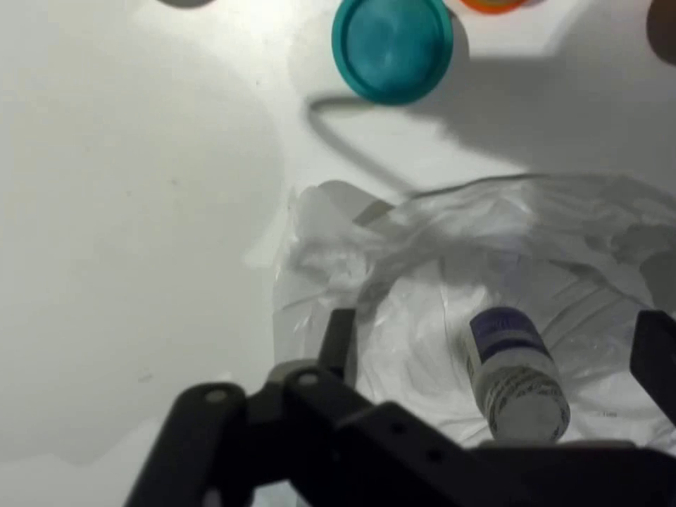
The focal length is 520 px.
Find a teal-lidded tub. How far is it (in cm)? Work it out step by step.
Location: (392, 49)
Edges: (332, 53), (452, 53)
Span in pixels = 452 - 332 = 120 px
True span ≈ 5.0 cm
Depth = focal length * true span / span in pixels = 520 * 5.0 / 120 = 21.7 cm
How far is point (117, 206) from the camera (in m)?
0.29
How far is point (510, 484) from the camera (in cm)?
7.6
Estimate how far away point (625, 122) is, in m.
0.28
